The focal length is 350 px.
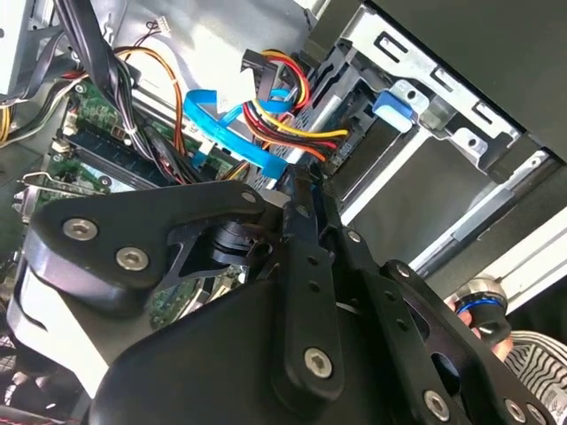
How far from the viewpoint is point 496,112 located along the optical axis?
0.133 m

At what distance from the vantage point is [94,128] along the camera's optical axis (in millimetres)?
295

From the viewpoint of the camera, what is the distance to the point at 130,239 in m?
0.074

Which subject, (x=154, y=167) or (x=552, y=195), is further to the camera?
(x=154, y=167)

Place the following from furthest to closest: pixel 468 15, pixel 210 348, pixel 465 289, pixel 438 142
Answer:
pixel 465 289 > pixel 438 142 > pixel 468 15 > pixel 210 348

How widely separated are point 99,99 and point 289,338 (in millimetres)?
291

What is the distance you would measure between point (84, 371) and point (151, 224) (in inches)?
1.26

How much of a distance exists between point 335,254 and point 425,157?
0.157 meters

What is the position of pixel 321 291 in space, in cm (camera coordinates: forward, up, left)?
(8.1, -1.9, -0.9)

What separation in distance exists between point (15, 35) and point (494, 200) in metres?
0.203

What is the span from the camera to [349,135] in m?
0.147

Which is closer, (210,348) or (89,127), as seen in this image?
(210,348)

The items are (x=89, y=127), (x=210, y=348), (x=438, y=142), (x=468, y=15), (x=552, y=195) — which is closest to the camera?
(x=210, y=348)

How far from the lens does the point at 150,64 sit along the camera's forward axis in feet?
0.913

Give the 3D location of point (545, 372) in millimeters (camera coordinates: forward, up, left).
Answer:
(649, -302, -492)

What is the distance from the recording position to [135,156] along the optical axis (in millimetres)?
301

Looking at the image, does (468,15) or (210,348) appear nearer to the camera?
(210,348)

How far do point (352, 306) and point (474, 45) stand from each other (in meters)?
0.095

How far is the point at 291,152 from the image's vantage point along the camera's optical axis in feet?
0.549

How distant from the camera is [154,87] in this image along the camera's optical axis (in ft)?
0.947

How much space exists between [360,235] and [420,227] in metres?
0.097

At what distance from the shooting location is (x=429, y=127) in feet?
0.502

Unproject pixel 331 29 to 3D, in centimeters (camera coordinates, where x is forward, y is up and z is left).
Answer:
(11.8, 6.1, -1.7)
